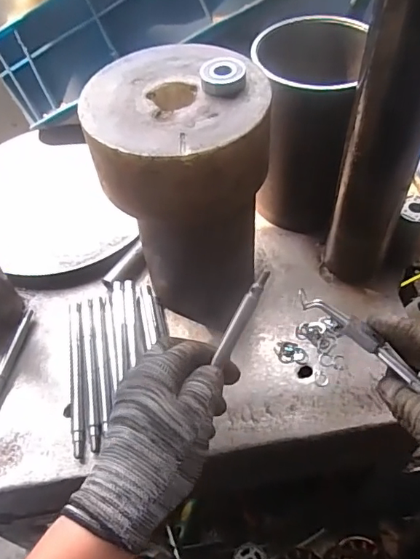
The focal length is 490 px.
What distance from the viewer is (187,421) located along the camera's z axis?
0.31m

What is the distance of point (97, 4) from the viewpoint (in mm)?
582

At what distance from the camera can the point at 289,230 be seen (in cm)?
58.2

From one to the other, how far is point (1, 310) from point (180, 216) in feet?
0.75

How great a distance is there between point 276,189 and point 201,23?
223 millimetres

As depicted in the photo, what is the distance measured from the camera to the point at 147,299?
1.688 ft

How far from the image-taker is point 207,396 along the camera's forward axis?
32.7 centimetres

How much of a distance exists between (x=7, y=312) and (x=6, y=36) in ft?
1.14

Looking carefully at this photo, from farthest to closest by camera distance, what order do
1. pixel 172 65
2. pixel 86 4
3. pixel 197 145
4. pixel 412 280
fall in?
pixel 412 280, pixel 86 4, pixel 172 65, pixel 197 145

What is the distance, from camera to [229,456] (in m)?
0.81

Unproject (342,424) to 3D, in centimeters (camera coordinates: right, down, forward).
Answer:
(11.9, 13.0, 43.9)

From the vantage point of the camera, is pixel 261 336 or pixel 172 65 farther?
pixel 261 336

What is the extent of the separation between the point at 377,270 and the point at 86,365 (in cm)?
31.7

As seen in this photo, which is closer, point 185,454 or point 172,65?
point 185,454

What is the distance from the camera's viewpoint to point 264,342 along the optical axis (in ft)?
1.61

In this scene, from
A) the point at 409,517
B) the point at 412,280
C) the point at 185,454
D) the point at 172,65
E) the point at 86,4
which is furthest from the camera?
the point at 409,517

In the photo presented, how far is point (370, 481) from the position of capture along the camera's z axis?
30.77 inches

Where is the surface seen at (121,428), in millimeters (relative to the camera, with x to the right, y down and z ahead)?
(-59, 98, 323)

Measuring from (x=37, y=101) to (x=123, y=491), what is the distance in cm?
52.8

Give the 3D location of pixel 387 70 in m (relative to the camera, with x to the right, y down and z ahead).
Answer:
(0.126, -0.148, 0.352)

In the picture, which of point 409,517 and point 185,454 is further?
point 409,517

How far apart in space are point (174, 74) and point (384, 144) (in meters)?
0.18

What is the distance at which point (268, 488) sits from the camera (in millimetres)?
786
